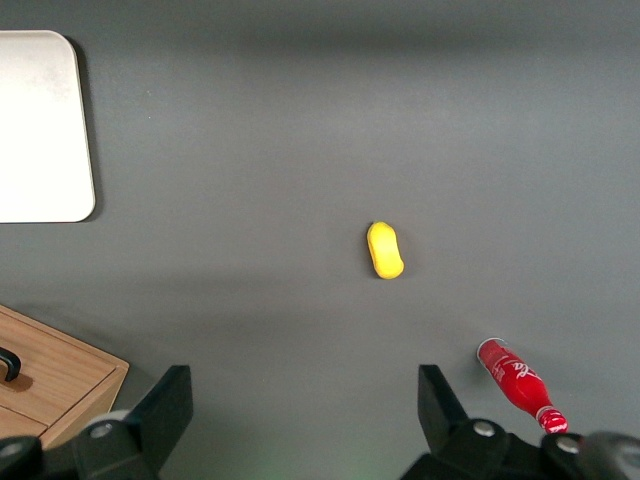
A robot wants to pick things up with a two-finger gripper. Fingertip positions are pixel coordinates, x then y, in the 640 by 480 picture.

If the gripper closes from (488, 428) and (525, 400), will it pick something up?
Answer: No

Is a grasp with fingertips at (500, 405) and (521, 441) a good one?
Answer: No

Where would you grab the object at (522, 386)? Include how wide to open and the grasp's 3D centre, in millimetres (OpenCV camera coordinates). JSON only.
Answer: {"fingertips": [[519, 419], [559, 393]], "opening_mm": 58, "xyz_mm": [265, 205, 471]}

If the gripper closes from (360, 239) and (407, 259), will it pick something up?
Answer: Yes

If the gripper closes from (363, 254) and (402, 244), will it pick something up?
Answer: Yes

